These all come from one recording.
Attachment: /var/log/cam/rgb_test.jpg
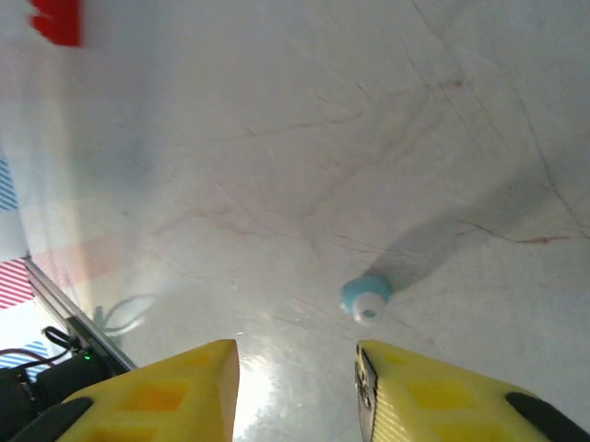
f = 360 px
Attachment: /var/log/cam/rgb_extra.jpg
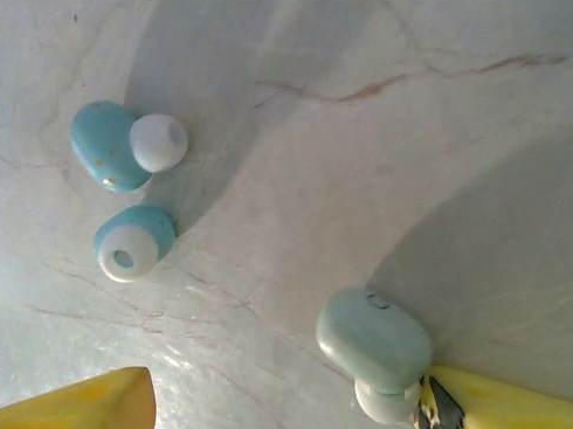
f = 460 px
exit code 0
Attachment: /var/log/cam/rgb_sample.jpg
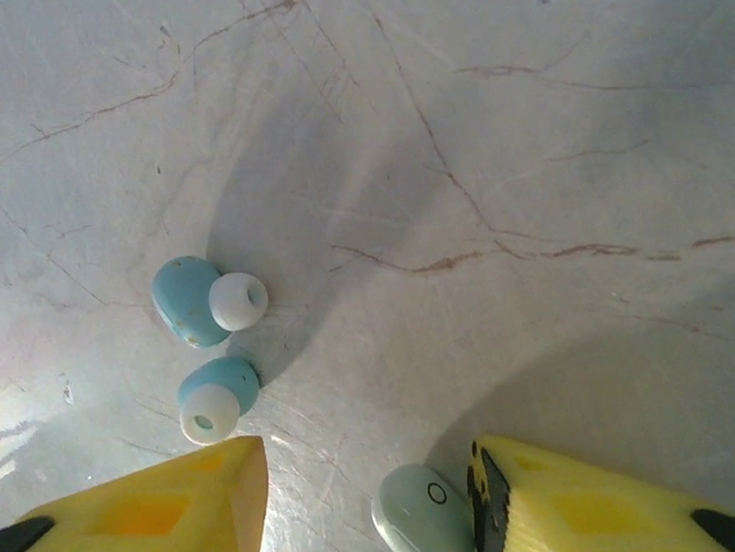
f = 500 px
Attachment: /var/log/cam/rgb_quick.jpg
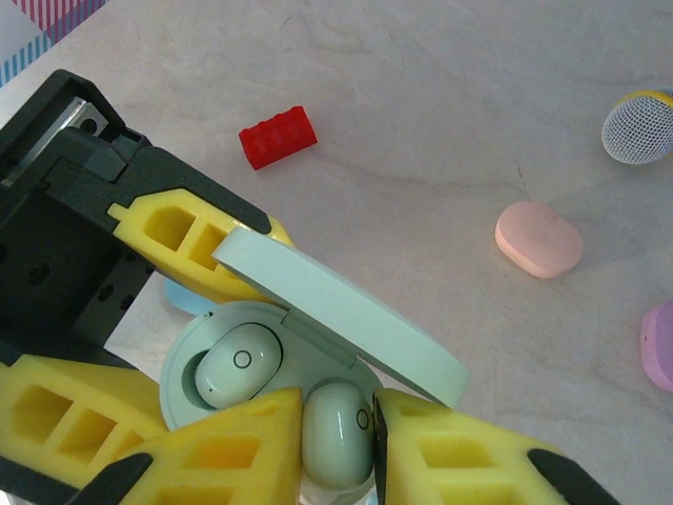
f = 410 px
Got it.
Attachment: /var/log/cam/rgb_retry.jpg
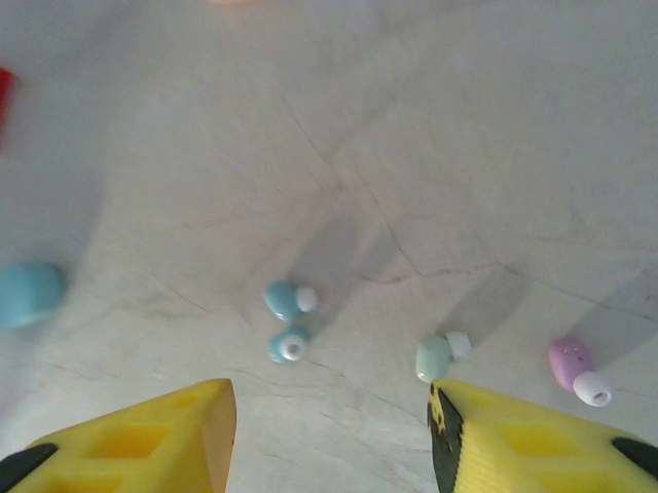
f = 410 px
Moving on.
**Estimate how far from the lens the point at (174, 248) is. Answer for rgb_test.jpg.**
Maybe 10.2 inches.

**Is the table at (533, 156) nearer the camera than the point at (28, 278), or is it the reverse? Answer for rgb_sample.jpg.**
I'd say the table at (533, 156).

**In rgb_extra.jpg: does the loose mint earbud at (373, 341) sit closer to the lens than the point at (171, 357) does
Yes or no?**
Yes

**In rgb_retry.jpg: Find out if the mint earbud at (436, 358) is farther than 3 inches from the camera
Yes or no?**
Yes

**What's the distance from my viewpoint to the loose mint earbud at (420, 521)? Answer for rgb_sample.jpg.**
It's 3.6 inches away.

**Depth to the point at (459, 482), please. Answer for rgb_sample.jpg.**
3.8 inches or so.

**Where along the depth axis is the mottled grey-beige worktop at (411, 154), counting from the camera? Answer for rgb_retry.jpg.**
I'd say 7.6 inches.

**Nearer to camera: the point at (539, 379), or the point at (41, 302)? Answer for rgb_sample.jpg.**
The point at (539, 379) sits closer.

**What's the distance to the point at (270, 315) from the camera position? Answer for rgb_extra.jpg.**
I'd say 4.2 inches.

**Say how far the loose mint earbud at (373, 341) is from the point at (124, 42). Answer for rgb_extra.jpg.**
That's roughly 3.3 inches.

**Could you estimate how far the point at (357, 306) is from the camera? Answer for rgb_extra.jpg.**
That's 3.5 inches.

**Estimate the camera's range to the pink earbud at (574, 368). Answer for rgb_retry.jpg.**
Around 6.2 inches.

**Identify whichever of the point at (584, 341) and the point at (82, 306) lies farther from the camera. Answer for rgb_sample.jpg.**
The point at (82, 306) is deeper.

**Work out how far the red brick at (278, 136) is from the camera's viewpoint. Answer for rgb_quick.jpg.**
It's roughly 14.4 inches from the lens.

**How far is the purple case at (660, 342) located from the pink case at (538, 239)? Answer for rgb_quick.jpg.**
About 3.7 inches, straight-line.

